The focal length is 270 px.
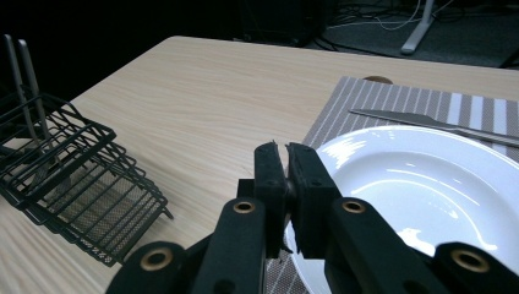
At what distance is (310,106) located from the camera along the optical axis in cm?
39.6

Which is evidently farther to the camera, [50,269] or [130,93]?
[130,93]

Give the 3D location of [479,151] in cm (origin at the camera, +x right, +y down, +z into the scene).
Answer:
(20.6, 0.4, 24.7)

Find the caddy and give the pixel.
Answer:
(67,184)

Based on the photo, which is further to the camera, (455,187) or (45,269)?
(45,269)

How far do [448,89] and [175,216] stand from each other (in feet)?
1.298

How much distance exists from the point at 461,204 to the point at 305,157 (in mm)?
228

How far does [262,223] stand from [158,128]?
40.3cm

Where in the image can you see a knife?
[429, 122]

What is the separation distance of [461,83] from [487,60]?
1.420 metres

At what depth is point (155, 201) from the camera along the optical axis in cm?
30.6

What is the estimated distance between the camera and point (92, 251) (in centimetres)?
23.9

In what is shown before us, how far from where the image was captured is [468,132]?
0.300 metres

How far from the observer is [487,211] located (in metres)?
0.227

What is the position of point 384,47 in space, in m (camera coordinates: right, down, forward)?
(0.781, -0.617, 1.641)

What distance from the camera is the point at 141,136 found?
420mm

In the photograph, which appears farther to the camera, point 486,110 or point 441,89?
point 441,89

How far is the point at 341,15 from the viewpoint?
207.4cm

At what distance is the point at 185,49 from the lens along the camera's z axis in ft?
2.069
